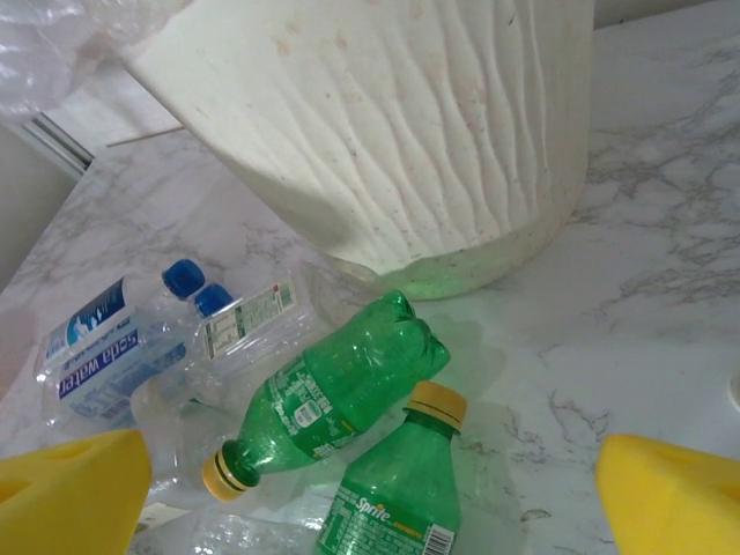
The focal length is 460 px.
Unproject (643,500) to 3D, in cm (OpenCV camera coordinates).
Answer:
(4.8, 3.9, 7.9)

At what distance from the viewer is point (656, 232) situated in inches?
10.82

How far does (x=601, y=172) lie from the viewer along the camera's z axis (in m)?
0.313

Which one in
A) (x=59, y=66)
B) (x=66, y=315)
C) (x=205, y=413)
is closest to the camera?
(x=59, y=66)

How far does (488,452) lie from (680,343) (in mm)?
117

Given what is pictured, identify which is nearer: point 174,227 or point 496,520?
point 496,520

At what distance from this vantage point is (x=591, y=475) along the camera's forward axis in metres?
0.224

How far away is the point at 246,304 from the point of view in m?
0.304

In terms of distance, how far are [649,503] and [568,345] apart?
19.5 centimetres

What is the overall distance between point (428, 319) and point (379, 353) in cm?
7.6

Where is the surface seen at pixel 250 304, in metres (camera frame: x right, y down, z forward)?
(-0.079, 0.015, 0.302)

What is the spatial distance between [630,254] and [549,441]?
0.405 ft

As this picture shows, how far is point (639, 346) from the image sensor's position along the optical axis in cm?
24.5

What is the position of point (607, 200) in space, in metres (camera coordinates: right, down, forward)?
(0.158, -0.053, 0.300)

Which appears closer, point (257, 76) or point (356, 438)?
point (257, 76)

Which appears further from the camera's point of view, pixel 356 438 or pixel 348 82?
pixel 356 438

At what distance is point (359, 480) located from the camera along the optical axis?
8.37 inches

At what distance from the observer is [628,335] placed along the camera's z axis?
0.823ft

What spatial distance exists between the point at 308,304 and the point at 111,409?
18.9 cm

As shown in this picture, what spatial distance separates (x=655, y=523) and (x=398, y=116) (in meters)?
0.159

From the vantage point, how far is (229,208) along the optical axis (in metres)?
0.481

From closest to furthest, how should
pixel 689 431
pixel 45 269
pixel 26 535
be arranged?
pixel 26 535, pixel 689 431, pixel 45 269

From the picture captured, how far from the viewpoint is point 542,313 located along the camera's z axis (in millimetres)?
278

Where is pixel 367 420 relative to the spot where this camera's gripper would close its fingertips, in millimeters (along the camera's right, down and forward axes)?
(-2, 40, 157)

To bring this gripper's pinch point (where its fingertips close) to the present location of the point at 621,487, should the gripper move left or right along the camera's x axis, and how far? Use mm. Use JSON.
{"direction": "right", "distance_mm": 47}

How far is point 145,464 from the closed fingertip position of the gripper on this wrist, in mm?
47

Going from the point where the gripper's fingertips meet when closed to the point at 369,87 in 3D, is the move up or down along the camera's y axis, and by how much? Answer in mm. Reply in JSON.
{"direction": "up", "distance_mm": 111}
